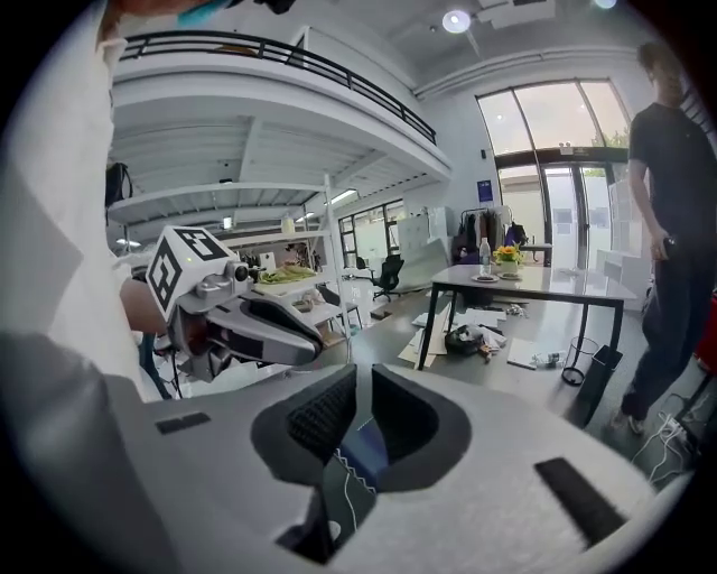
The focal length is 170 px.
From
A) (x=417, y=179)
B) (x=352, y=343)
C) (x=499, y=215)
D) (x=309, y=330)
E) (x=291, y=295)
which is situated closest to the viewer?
(x=309, y=330)

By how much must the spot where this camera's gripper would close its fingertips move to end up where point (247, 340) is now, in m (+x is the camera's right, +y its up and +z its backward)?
(-0.088, 0.004, -0.018)

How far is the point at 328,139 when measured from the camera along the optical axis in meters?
2.091

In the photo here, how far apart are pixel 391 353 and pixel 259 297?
4.986 feet

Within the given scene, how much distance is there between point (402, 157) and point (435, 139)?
6.881ft

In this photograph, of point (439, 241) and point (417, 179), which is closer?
point (439, 241)

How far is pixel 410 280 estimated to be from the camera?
409.2 centimetres

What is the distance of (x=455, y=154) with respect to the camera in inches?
121.90

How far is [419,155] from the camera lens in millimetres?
2457

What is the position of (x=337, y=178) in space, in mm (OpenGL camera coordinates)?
(-484, 2308, -3408)

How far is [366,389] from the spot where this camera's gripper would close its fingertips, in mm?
1255

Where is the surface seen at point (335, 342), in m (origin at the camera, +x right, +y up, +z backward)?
(-0.258, -0.646, -1.753)

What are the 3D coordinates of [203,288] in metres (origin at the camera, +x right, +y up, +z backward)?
(-0.150, -0.006, -0.128)

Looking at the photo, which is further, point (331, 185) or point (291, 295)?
point (331, 185)

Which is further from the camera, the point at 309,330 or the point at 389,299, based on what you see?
the point at 389,299

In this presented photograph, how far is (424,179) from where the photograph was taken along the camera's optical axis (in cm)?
382.1

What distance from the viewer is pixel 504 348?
1207 mm

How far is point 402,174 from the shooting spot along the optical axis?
148.00 inches

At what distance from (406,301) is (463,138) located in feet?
13.106

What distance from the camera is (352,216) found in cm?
614.4

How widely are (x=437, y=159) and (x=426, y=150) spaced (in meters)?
0.499

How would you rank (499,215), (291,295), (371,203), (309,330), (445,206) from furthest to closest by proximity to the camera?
(371,203)
(445,206)
(499,215)
(291,295)
(309,330)

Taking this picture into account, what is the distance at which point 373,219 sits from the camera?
563.8cm

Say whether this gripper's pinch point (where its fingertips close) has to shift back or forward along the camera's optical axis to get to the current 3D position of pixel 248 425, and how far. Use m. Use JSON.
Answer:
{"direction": "back", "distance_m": 0.059}

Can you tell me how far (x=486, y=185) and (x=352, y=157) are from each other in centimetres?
290.0

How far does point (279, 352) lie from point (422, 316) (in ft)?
7.011

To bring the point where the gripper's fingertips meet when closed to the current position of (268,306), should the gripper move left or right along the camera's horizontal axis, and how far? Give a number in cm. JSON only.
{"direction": "left", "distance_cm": 10.4}
